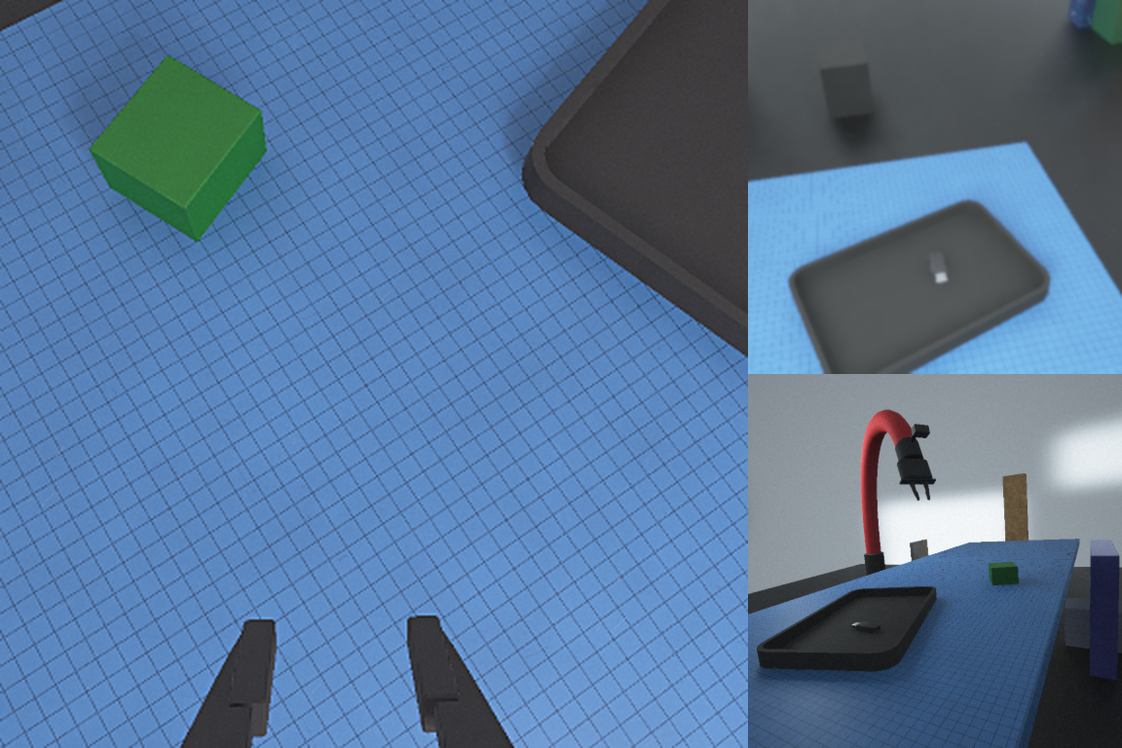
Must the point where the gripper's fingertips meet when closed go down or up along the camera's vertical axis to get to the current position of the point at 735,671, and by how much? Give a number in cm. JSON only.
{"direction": "down", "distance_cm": 8.5}

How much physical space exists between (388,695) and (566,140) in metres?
0.302

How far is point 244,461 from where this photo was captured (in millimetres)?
375

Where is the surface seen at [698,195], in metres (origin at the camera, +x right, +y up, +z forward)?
(0.175, 0.097, 0.426)

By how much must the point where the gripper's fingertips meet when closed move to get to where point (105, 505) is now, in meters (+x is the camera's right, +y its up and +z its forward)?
(-0.122, -0.010, 0.208)

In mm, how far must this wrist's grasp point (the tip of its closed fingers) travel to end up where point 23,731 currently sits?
257

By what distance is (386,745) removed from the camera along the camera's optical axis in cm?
34.7

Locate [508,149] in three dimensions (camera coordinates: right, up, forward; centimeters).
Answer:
(7.4, 12.4, 42.9)

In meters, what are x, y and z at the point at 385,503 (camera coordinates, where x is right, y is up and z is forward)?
(0.005, -0.063, 0.375)

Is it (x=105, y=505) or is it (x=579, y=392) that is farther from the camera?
(x=579, y=392)

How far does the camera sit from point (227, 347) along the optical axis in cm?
38.9

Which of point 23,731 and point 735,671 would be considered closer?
point 23,731

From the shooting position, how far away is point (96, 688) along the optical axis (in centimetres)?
34.5

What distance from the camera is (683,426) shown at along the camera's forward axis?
1.296 ft

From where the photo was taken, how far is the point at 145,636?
0.352m

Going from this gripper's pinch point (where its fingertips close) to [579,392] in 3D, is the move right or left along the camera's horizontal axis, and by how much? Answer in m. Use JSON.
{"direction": "right", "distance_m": 0.111}

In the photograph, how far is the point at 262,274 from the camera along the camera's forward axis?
401 mm

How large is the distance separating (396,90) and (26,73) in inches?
8.12

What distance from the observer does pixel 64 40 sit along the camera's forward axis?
429 mm

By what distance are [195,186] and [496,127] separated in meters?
0.172

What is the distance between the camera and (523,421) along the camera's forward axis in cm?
39.0

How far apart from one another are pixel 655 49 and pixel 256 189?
0.796 feet

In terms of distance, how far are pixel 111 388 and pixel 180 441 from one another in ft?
0.144

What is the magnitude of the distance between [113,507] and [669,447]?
27.4cm
